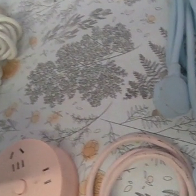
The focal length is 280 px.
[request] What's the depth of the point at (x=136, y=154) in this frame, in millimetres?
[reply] Around 254 millimetres.
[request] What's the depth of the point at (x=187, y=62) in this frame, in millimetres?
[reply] Around 253 millimetres.
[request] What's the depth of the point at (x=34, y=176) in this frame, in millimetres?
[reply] Around 277 millimetres.
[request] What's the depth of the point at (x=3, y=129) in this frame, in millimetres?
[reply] Around 366 millimetres.
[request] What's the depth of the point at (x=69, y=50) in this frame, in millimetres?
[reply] Around 364 millimetres.
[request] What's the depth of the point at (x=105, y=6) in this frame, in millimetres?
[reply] Around 363 millimetres.
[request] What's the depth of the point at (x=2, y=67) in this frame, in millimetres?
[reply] Around 414 millimetres.
